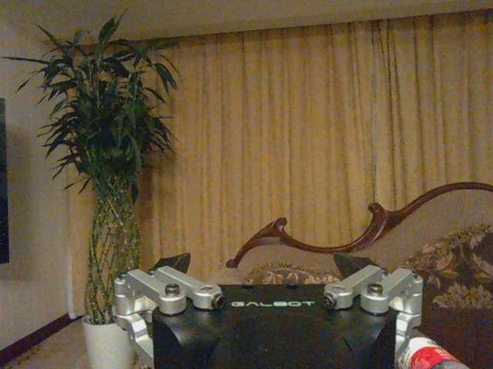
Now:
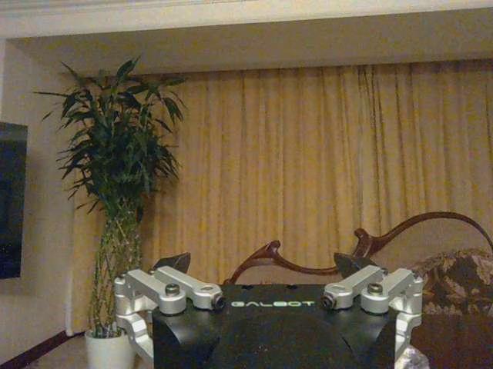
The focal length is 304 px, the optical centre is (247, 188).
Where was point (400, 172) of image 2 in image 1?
[417, 140]
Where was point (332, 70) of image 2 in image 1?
[342, 27]
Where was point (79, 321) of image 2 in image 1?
[81, 305]
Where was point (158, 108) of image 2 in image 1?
[149, 76]
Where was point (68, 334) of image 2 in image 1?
[71, 316]
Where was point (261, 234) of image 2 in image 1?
[267, 211]
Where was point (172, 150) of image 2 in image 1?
[166, 122]
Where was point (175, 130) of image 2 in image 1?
[169, 100]
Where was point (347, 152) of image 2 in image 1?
[359, 120]
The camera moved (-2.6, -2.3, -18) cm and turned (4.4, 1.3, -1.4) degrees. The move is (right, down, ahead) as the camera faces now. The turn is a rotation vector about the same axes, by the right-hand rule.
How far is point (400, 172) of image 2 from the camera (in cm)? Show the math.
Match in image 1: (417, 140)
Lens distortion: small
With the camera's turn undone = (417, 140) rotated by (-4.4, -1.3, 1.4) degrees = (407, 168)
Parallax in x = 407 - 400 = 7 px, too small to triangulate
Depth by eye: about 248.5 cm
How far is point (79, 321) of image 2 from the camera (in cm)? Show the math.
Match in image 1: (81, 305)
Lens distortion: small
With the camera's turn undone = (81, 305) rotated by (-4.4, -1.3, 1.4) degrees = (63, 330)
Parallax in x = 63 - 79 = -16 px
Pixels from centre = 63 - 247 = -184 px
Depth = (focal length * move right - pixels from centre * move ahead) / parallax = (304 * (-2.6) - (-184) * (-18)) / (-16) = (-790.4 - 3312) / (-16) = -4102.4 / (-16) = 256.4 cm
